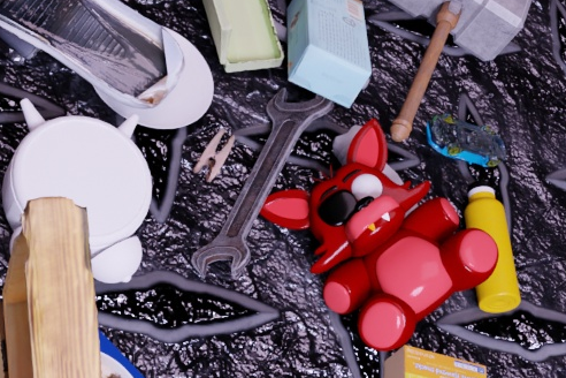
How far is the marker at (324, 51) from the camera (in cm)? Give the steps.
Edges: (330, 16), (330, 100)
True size across the view ~ 9.5 cm
Size in the image = 100 - 16 = 84 px
Focal length ~ 1060 px
Depth = focal length * true size / size in the image = 1060 * 9.5 / 84 = 119.9 cm
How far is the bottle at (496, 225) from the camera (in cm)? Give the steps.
Edges: (481, 186), (501, 313)
True size across the view ~ 13.7 cm
Size in the image = sqrt((501 - 481)**2 + (313 - 186)**2) = 129 px
Depth = focal length * true size / size in the image = 1060 * 13.7 / 129 = 112.6 cm
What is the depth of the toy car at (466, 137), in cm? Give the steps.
Edges: (426, 129), (506, 153)
True size across the view ~ 9.5 cm
Size in the image = sqrt((506 - 426)**2 + (153 - 129)**2) = 84 px
Depth = focal length * true size / size in the image = 1060 * 9.5 / 84 = 119.9 cm
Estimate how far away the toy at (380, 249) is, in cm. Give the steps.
Edges: (336, 138), (464, 290)
True size across the view ~ 19.2 cm
Size in the image = sqrt((464 - 336)**2 + (290 - 138)**2) = 199 px
Depth = focal length * true size / size in the image = 1060 * 19.2 / 199 = 102.3 cm
